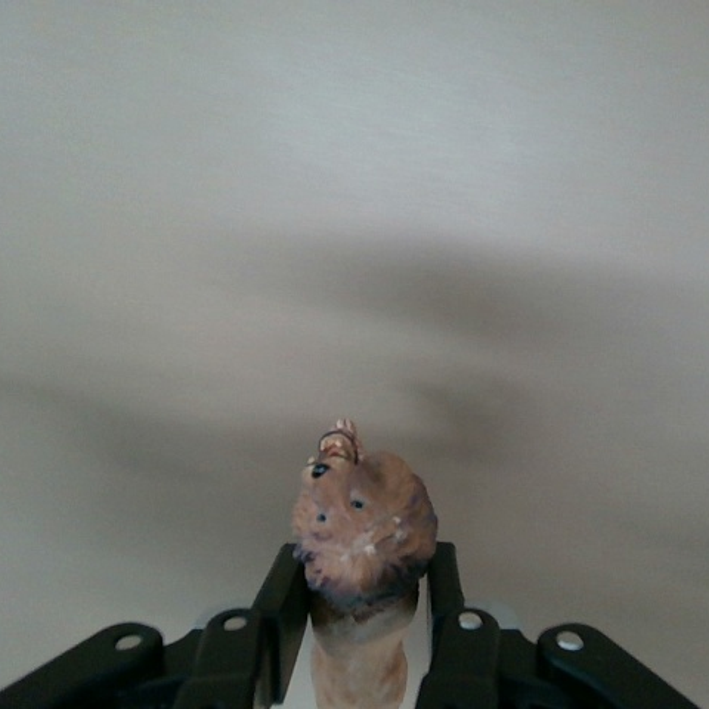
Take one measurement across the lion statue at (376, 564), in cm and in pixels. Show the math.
Actual span: about 2.8 cm
Opposite edges: (303, 564), (427, 564)
Span in pixels = 427 - 303 = 124 px
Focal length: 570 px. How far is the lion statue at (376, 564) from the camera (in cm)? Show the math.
Depth = focal length * actual span / span in pixels = 570 * 2.8 / 124 = 12.9 cm
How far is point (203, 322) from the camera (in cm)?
30.2
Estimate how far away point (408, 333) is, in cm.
29.5
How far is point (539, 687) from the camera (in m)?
0.104
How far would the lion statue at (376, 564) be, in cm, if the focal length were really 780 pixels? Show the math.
Depth = focal length * actual span / span in pixels = 780 * 2.8 / 124 = 17.6 cm
